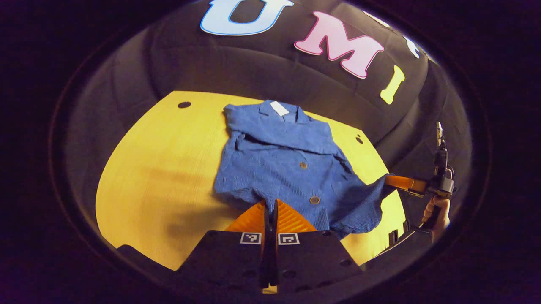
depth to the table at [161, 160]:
25.7 centimeters
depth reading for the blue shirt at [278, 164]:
33.5 centimeters
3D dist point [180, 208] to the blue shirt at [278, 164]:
25.4 centimeters
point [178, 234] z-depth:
16.5 centimeters
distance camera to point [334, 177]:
36.1 centimeters
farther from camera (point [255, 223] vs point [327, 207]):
point [327, 207]
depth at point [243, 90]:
51.5 centimeters
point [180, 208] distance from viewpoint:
20.4 centimeters
